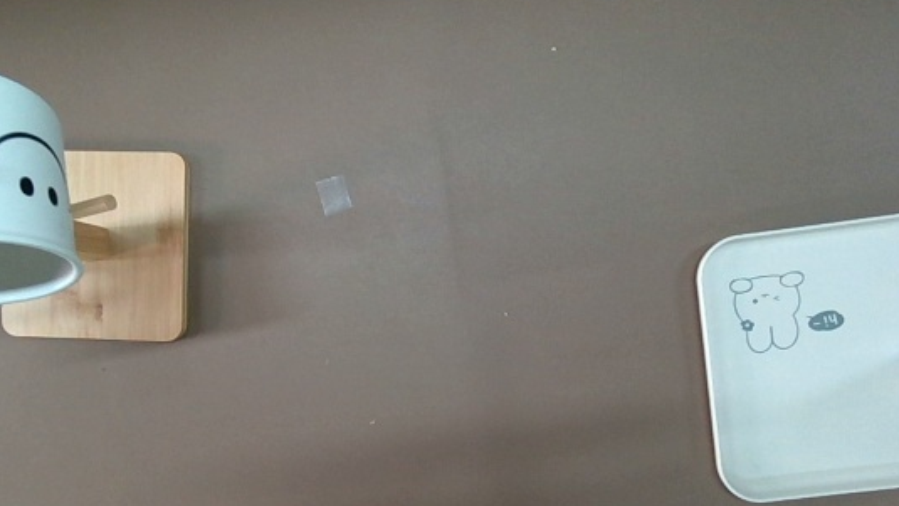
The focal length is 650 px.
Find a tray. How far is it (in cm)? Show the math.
Location: (800, 306)
Edges: (799, 229), (827, 494)
Apparent size = sqrt((827 - 799)^2 + (494 - 229)^2) = 266 px
Actual size: about 21.9 cm
Depth = focal length * actual size / apparent size = 650 * 21.9 / 266 = 53.5 cm
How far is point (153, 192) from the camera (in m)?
0.545
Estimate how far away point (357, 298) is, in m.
0.549
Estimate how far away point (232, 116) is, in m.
0.548
